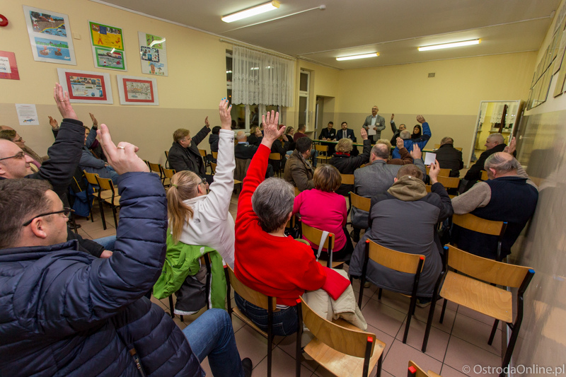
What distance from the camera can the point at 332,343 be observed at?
115cm

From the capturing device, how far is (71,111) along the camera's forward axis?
4.84 feet

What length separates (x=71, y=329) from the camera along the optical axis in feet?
2.05

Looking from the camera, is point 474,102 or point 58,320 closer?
point 58,320

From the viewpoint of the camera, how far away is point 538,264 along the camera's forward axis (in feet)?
4.89

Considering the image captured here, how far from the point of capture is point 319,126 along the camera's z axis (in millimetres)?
10734

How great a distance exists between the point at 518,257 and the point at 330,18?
474 cm

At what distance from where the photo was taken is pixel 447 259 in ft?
6.01

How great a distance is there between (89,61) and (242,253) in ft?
16.0

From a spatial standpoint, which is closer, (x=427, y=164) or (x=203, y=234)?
(x=203, y=234)

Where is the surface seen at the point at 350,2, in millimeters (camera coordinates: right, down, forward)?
(1100, -3029, 4113)

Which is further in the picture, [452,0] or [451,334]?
[452,0]

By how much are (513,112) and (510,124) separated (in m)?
0.35

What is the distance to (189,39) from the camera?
5.48 metres

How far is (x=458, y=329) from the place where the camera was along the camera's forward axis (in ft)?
6.44

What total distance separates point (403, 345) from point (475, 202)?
127cm

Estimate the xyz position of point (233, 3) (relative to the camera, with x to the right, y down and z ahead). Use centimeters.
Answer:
(-83, -309, 422)

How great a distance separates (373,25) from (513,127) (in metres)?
5.05

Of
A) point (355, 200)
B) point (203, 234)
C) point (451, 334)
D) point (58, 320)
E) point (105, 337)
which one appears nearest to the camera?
point (58, 320)

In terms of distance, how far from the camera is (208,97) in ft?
20.0

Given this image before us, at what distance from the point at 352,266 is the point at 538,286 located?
104 centimetres

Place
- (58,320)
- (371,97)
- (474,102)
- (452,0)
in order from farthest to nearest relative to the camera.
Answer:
(371,97) > (474,102) > (452,0) > (58,320)

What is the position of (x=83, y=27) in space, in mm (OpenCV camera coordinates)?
(-3247, -2609, 4105)
